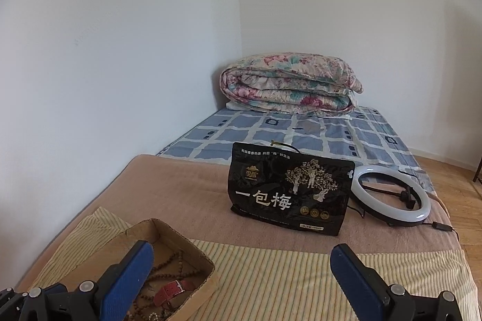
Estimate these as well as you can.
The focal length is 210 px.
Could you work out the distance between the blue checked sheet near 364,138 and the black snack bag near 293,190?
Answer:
24.9 in
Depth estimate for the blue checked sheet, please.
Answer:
31.5 in
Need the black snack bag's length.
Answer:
9.1 in
